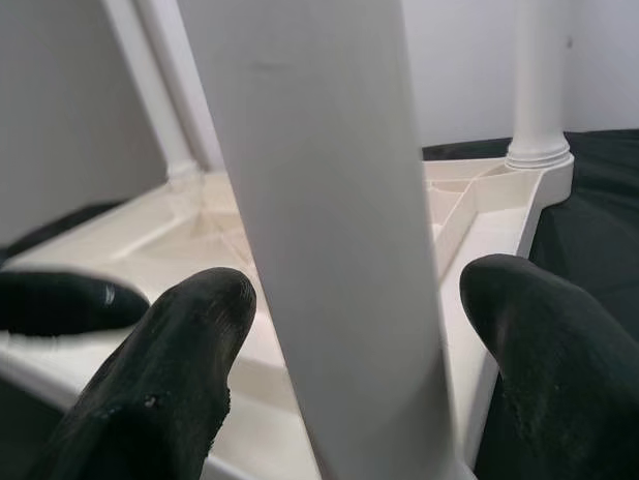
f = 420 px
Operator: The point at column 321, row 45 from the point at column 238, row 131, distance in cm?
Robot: 2.0cm.
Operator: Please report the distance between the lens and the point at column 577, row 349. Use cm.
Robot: 6.2cm.
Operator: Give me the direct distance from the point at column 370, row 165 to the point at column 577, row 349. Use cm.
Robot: 4.2cm.
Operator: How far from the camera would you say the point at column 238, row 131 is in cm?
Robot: 7.1cm.
